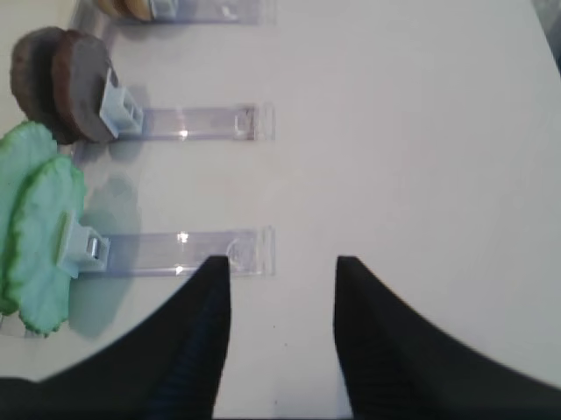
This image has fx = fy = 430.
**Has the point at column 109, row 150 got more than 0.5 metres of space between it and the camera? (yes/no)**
No

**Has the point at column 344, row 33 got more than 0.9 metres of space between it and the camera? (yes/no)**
No

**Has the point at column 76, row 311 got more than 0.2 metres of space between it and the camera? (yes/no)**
Yes

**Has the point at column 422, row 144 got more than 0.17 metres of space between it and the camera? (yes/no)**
Yes

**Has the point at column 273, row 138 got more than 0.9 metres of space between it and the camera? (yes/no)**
No

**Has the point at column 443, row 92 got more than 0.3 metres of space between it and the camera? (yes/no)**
Yes

